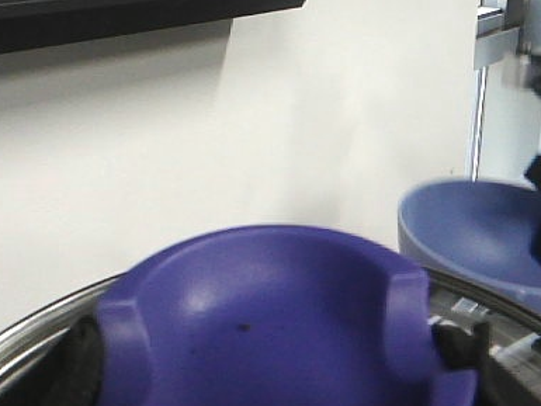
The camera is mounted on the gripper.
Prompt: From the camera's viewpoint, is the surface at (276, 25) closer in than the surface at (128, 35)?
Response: no

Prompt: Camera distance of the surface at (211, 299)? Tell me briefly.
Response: The surface at (211, 299) sits about 12.8cm away.

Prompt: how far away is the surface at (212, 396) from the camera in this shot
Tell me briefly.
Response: Roughly 11.3cm from the viewpoint.

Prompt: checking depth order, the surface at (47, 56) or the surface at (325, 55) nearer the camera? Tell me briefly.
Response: That's the surface at (47, 56).

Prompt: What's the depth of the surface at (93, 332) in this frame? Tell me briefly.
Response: About 10.6cm.

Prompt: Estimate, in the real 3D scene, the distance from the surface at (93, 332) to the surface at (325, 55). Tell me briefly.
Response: Roughly 49.8cm in a straight line.

